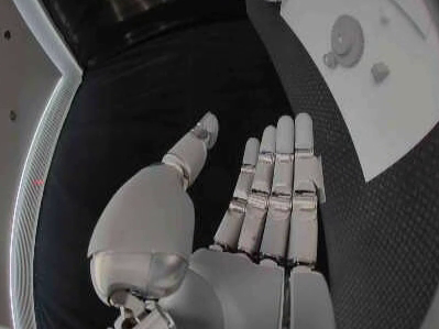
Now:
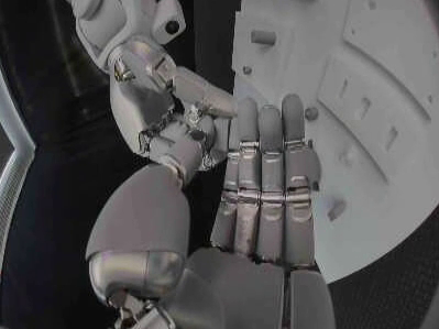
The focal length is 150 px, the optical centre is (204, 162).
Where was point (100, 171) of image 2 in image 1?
[144, 85]
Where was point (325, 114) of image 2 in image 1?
out of view
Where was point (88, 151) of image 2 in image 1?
[132, 69]
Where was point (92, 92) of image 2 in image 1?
[136, 17]
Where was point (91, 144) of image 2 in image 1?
[136, 64]
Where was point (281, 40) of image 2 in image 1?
out of view
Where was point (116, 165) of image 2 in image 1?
[160, 79]
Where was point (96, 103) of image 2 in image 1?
[140, 27]
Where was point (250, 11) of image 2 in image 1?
out of view
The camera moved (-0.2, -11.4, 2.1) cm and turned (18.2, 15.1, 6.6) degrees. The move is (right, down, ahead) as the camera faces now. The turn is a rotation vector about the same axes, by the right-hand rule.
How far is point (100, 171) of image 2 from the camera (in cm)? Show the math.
In image 1: (144, 85)
Lens distortion: too large to triangulate
Depth ≈ 83.1 cm
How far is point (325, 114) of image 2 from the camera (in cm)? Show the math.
In image 1: out of view, so can't triangulate
Depth ≈ 14.5 cm
